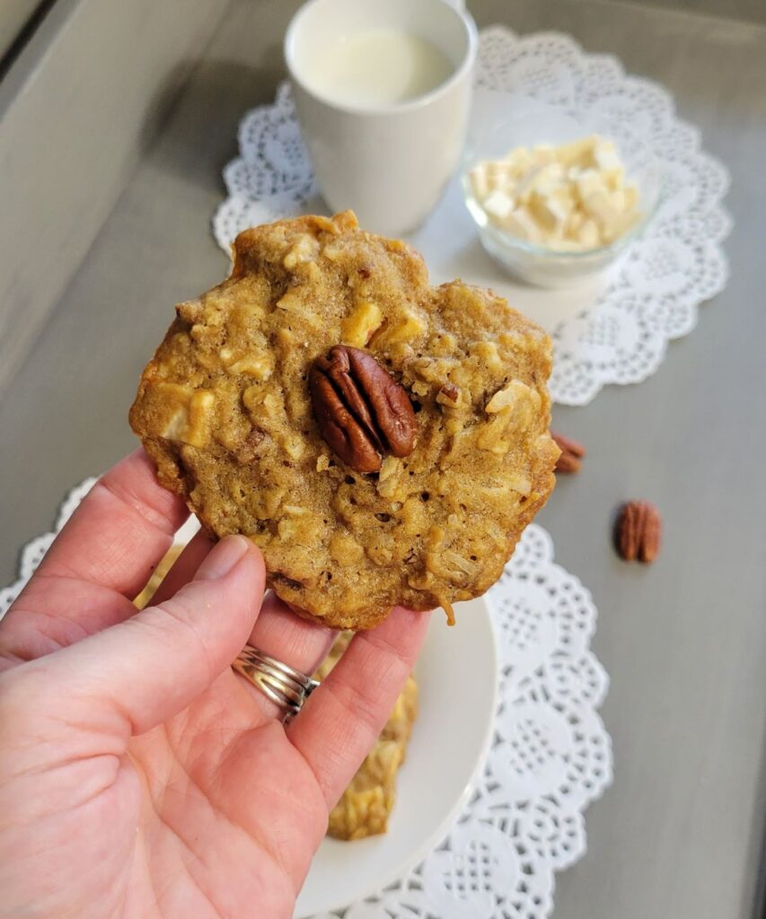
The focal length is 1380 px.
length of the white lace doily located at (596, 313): 20.9 centimetres
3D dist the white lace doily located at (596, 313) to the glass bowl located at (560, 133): 8.7 centimetres
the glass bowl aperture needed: 7.4 centimetres
